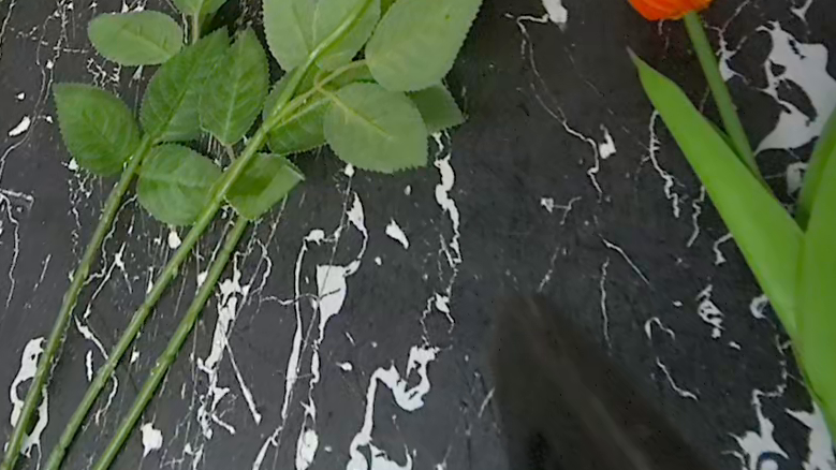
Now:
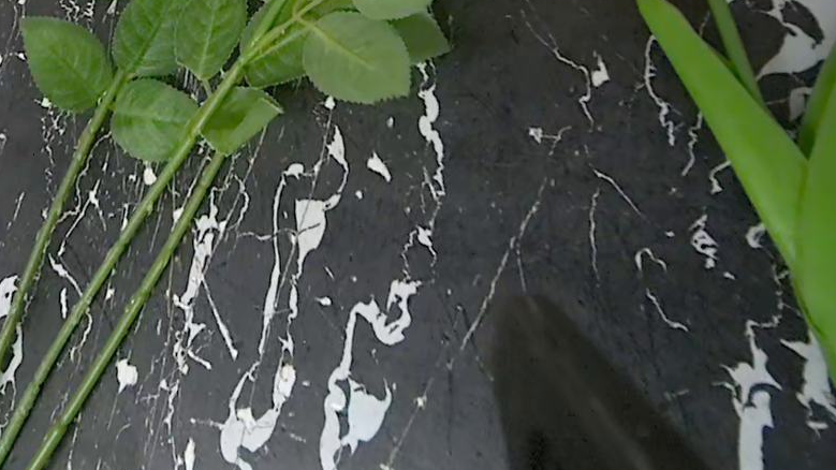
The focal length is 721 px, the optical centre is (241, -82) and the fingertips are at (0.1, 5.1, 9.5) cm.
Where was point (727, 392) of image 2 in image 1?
[736, 461]
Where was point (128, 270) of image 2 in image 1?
[153, 333]
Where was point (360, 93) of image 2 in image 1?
[379, 163]
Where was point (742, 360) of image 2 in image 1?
[749, 428]
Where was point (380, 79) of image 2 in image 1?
[398, 149]
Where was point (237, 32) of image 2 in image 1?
[260, 100]
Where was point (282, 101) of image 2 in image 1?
[304, 168]
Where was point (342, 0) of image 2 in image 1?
[361, 72]
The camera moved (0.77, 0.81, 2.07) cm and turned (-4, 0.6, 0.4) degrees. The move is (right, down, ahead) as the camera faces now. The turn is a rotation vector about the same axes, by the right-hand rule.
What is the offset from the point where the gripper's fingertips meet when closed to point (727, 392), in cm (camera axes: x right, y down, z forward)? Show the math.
Same point in image 1: (736, 461)
Lens distortion: small, but non-square pixels can throw off triangulation
Depth ≈ 21.4 cm
Right of the camera ≈ 14.5 cm
Down from the camera ≈ 13.2 cm
From the fingertips = (right, down, depth) - fingertips = (14.5, 13.2, 21.4) - (0.1, 5.1, 9.5) = (14.4, 8.1, 11.9) cm
Between the fingers? no
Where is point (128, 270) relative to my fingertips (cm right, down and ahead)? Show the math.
Same point in image 1: (153, 333)
Lens distortion: small
Without the rotation = (153, 333) rotated by (4, -0.6, -0.4) degrees = (151, 270)
Shift in x = 151 - 128 = 23 px
Pixels from centre = 151 - 241 = -90 px
Depth = (focal length × move right - pixels from centre × move ahead) / shift = (721 × 0.77 - (-90) × 2.07) / 23 = (555.17 - (-186.3)) / 23 = 741.47 / 23 = 32.2 cm
Right of the camera ≈ -5.0 cm
Down from the camera ≈ 14.7 cm
From the fingertips = (right, down, depth) - fingertips = (-5.0, 14.7, 32.2) - (0.1, 5.1, 9.5) = (-5.1, 9.6, 22.7) cm
Between the fingers? no
